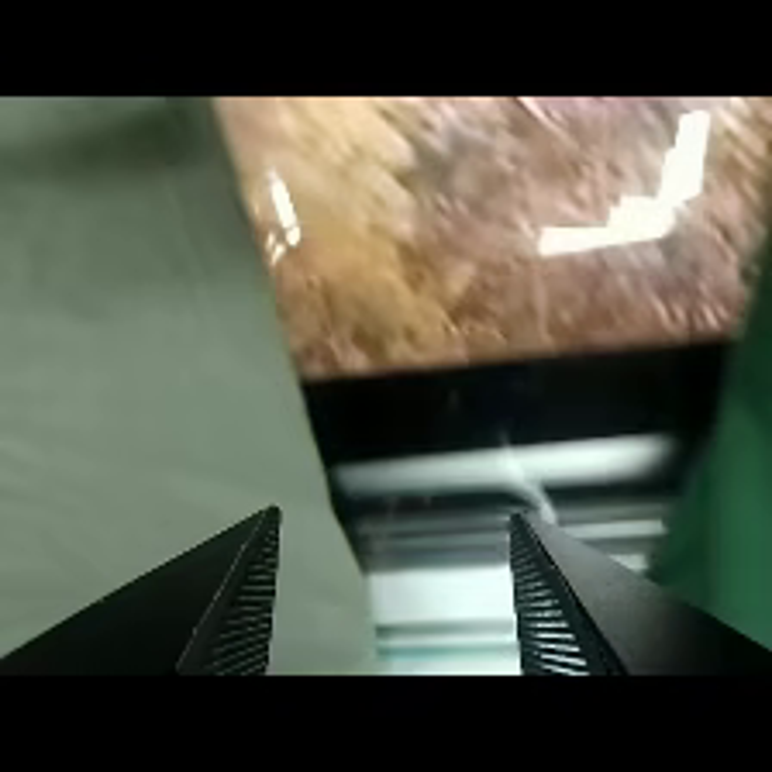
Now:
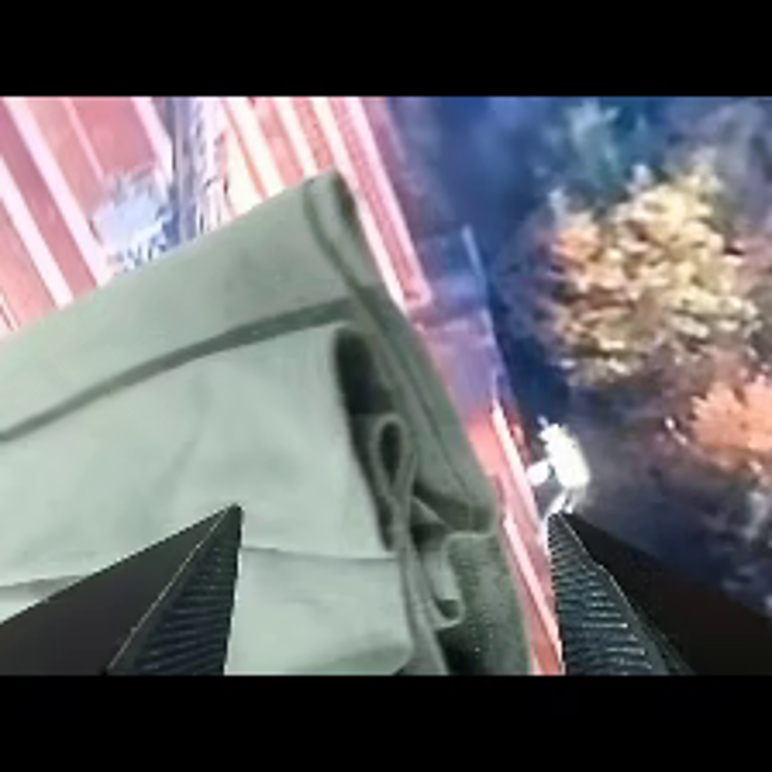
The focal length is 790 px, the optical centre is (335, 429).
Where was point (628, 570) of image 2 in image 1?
on the gripper
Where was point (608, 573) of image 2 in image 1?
on the gripper
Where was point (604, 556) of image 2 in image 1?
on the gripper
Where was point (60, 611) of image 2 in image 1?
on the gripper
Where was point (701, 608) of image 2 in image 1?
on the gripper
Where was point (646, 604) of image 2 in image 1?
on the gripper
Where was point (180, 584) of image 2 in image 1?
on the gripper
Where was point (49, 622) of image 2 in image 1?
on the gripper
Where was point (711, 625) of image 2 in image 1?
on the gripper
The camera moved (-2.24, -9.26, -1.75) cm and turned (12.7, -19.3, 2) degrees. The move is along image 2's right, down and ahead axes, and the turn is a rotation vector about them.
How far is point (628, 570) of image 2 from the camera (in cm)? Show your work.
Same point in image 1: it moves with the camera, so can't triangulate
Depth by eye ≈ 14.3 cm
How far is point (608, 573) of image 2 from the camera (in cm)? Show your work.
Same point in image 1: it moves with the camera, so can't triangulate
Depth by eye ≈ 14.0 cm
